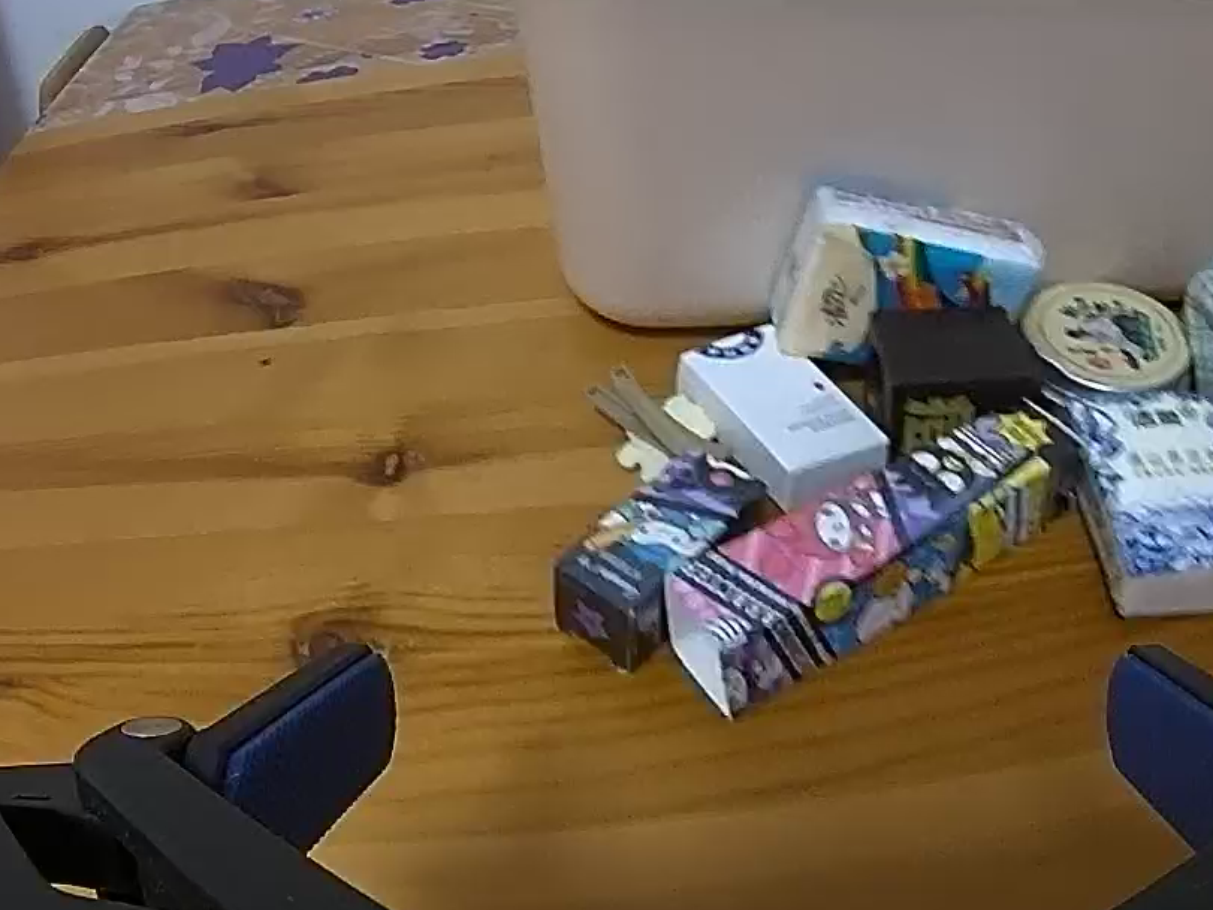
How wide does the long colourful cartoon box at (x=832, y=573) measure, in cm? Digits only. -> 3.5
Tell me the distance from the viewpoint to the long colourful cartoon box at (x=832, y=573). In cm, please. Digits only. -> 24.7
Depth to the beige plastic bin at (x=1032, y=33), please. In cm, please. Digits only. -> 28.0
